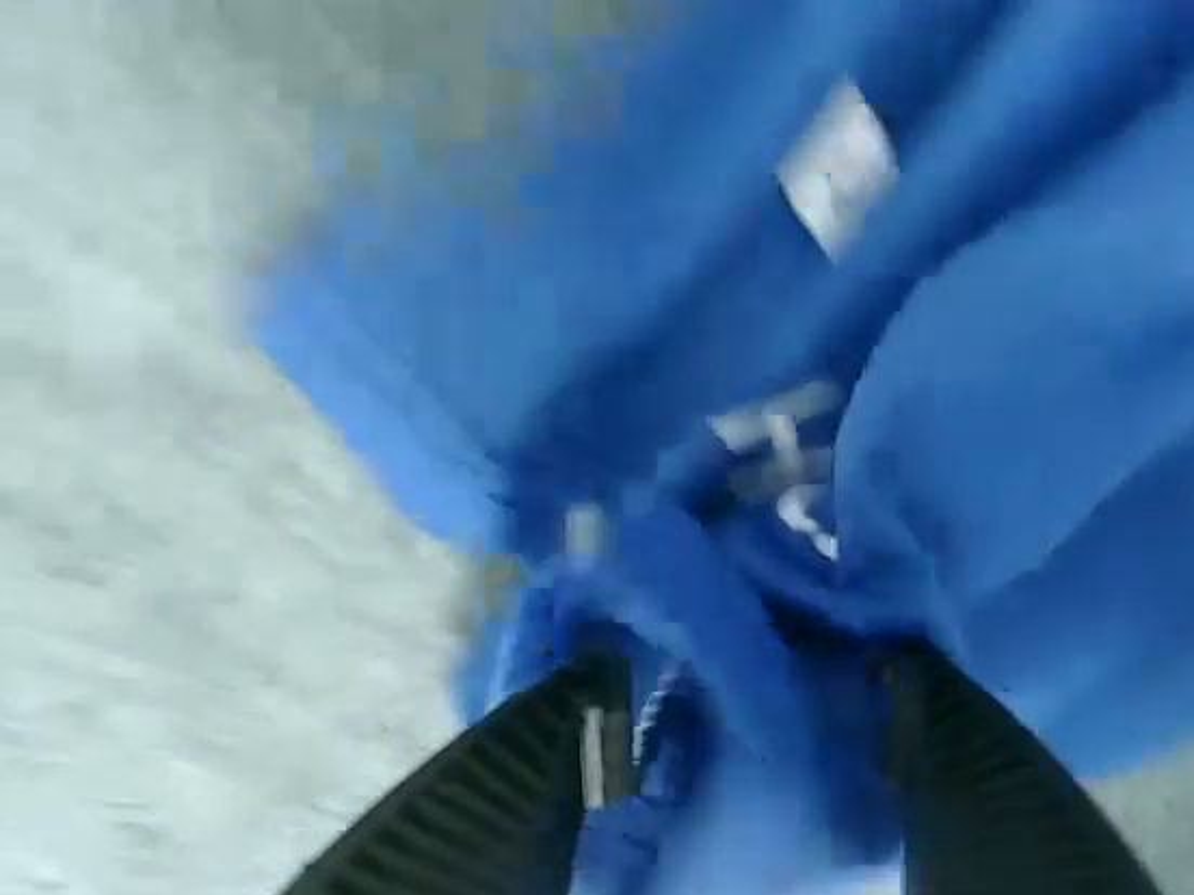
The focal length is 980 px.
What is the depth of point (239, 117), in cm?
11.8
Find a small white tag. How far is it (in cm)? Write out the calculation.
Location: (838, 171)
Endpoints: (801, 218), (878, 116)
Size in the image = sqrt((878 - 801)^2 + (218 - 116)^2) = 128 px
Physical size ≈ 1.5 cm
Depth = focal length * physical size / size in the image = 980 * 1.5 / 128 = 11.5 cm
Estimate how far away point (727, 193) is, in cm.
12.4
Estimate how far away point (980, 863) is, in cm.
9.0
